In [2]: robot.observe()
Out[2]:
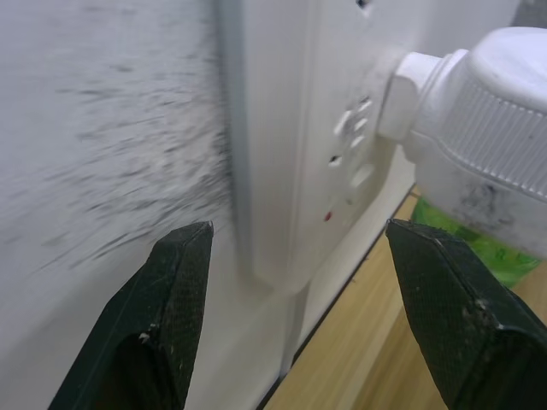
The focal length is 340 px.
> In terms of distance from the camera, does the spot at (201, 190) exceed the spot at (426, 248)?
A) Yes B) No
A)
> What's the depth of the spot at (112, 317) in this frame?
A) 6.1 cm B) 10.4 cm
A)
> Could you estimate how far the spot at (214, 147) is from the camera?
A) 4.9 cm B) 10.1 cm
B)
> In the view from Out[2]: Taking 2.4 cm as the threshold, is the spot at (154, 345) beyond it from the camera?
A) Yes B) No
A)
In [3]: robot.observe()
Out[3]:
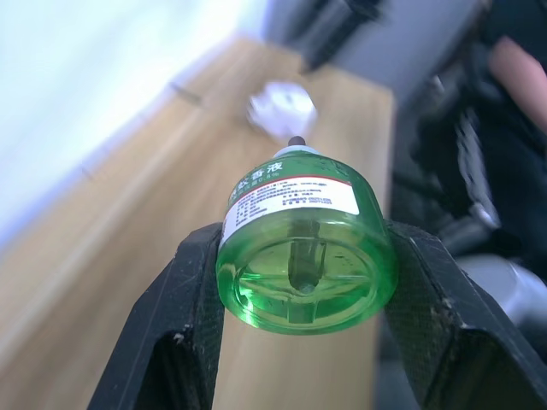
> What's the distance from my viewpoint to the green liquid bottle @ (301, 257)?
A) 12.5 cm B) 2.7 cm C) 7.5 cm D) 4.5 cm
C)
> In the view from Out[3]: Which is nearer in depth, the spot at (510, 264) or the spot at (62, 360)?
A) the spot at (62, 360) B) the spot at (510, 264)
A)
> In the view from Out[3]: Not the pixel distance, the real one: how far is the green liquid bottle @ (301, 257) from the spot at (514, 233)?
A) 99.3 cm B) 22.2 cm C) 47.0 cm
A)
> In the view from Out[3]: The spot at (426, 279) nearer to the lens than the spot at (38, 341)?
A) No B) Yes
B)
